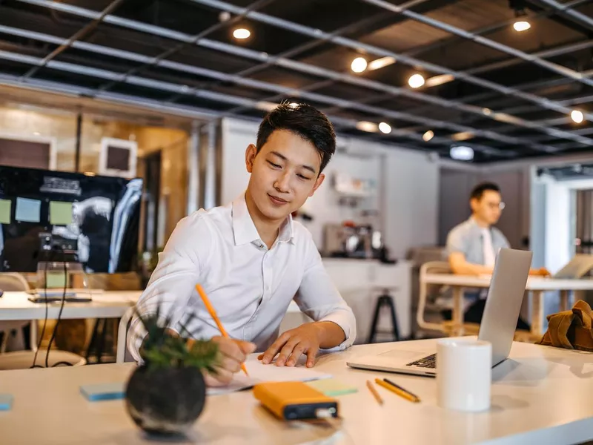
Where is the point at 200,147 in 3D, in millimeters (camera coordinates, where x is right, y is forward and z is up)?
(-1188, 7383, 931)

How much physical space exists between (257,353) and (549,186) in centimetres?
961

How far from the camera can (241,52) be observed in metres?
5.33

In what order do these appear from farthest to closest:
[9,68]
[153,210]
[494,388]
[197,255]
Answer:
[153,210] → [9,68] → [197,255] → [494,388]

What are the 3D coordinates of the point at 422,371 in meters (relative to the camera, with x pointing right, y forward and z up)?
(0.26, 1.21, -0.30)

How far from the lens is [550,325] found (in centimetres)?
174

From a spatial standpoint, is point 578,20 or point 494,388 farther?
point 578,20

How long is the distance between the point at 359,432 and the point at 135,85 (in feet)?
20.8

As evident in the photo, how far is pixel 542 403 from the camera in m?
1.03

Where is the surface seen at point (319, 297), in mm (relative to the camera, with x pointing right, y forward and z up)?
(68, 1781, -225)

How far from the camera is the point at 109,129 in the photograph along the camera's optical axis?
7.25 meters

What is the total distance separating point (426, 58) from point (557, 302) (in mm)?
5998

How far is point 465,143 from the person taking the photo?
9164 millimetres

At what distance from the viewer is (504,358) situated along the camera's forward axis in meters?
1.40

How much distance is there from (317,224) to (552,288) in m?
5.04

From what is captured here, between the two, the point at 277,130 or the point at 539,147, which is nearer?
the point at 277,130

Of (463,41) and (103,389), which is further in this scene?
(463,41)

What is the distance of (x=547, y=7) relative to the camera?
4.27m

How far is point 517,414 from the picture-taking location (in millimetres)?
949

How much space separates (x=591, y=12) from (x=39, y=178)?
3.98 meters

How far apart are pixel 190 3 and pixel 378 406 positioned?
160 inches

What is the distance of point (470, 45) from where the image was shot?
5094 millimetres

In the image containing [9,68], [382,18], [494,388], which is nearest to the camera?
[494,388]
